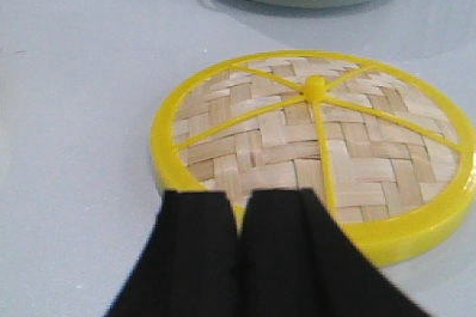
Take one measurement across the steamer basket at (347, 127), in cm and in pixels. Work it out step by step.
Real size ≈ 21.3 cm
Opposite edges: (171, 94), (475, 195)
Apparent size = sqrt((475 - 171)^2 + (195 - 94)^2) = 320 px
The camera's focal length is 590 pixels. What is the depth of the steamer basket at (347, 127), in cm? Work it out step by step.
Distance = focal length * real size / apparent size = 590 * 21.3 / 320 = 39.3 cm
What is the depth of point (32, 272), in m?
0.314
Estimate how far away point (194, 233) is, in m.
0.096
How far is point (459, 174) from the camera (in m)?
0.356
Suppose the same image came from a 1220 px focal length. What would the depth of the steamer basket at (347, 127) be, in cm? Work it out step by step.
Distance = focal length * real size / apparent size = 1220 * 21.3 / 320 = 81.2 cm
